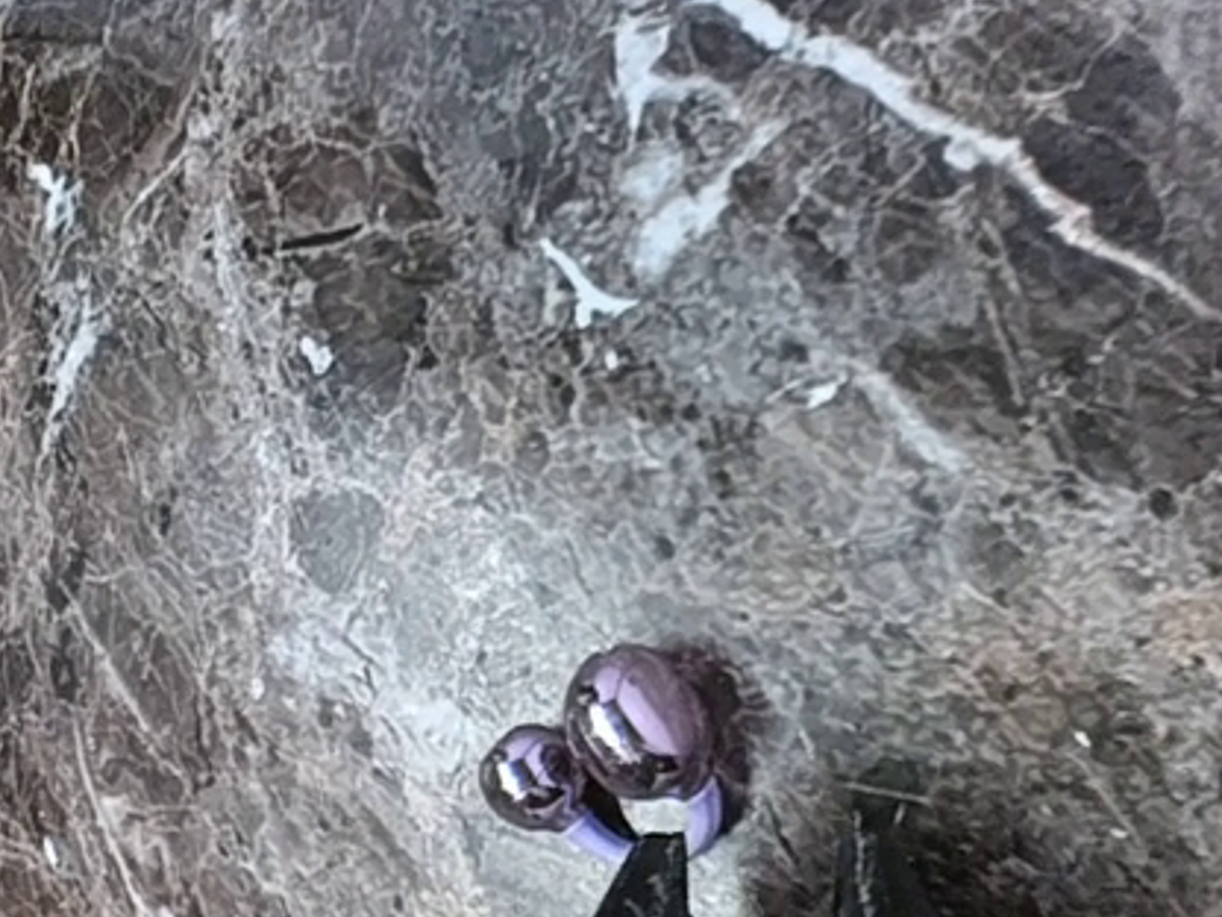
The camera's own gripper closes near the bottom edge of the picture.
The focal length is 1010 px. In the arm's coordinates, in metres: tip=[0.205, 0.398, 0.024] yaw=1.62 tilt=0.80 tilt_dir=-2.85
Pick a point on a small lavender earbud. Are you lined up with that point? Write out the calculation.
Small lavender earbud: at (638, 721)
Spot straight below the gripper: (789, 854)
Gap right in the picture ≈ -0.013 m
Gap up in the picture ≈ 0.017 m
Picture right, in the arm's axes = (cos(yaw), sin(yaw)) = (cos(1.62), sin(1.62)) = (-0.049, 0.999)
Picture up, in the arm's axes = (-sin(yaw), cos(yaw)) = (-0.999, -0.049)
Move = gap right * picture right + gap up * picture up = -0.013 * (-0.049, 0.999) + 0.017 * (-0.999, -0.049) = (-0.016, -0.014) m
Target = tip + move = (0.205, 0.398) + (-0.016, -0.014) = (0.189, 0.384) m
Distance to move = sqrt((-0.016)^2 + (-0.014)^2) = 0.021 m
Lined up (within 0.02 m)? 0.021 >= 0.02, so no
